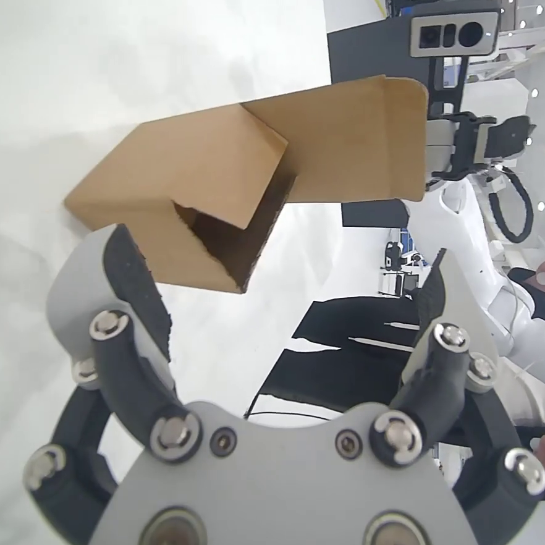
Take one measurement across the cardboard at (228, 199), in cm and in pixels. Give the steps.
Actual size ~ 19.3 cm
Endpoints: (90, 227), (424, 161)
Size in pixels = sqrt((424 - 90)**2 + (227 - 161)**2) = 340 px
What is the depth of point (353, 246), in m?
3.724
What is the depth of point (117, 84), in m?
0.189
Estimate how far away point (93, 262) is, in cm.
8.5
